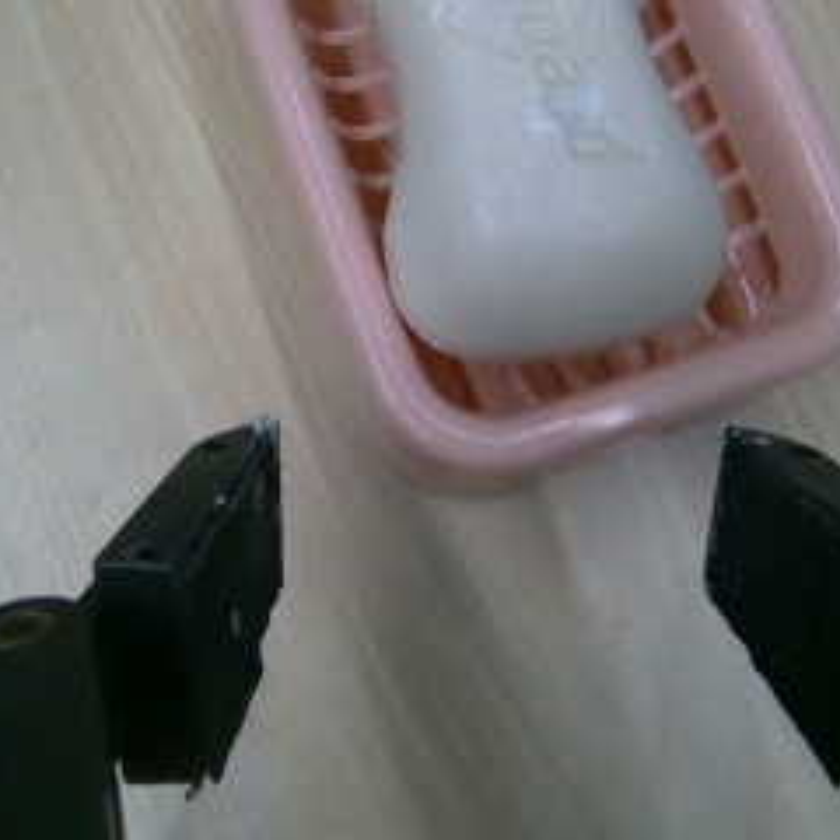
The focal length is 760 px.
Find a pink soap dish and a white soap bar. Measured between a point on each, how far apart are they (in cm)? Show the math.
Pink soap dish: at (488, 425), depth ~ 11.4 cm
White soap bar: at (554, 236), depth ~ 10.5 cm
Offset across the image ~ 2.7 cm
Depth offset = 11.4 - 10.5 = 0.9 cm
Distance = sqrt(offset across the image**2 + depth offset**2) = sqrt(2.7**2 + 0.9**2) = 2.8 cm
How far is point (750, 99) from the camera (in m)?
0.13
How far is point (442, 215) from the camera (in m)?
0.11
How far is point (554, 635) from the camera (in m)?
0.14
